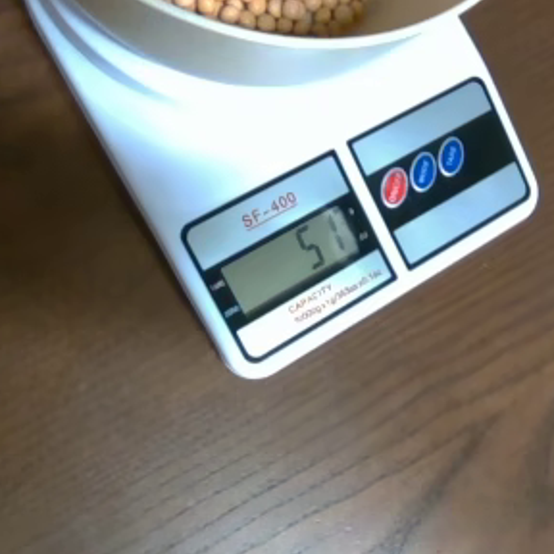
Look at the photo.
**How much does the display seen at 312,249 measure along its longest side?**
about 2.0 in

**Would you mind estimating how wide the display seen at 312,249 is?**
about 0.8 in

